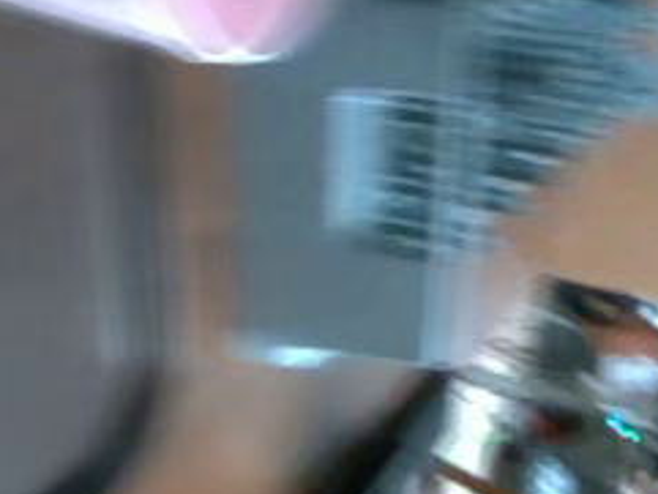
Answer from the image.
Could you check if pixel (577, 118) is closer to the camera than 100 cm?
yes

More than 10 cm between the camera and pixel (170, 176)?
yes

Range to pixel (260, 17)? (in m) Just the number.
0.219

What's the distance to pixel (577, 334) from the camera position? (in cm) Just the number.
307.3

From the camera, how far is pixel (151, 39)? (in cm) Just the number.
19.9

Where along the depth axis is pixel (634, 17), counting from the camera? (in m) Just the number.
0.724

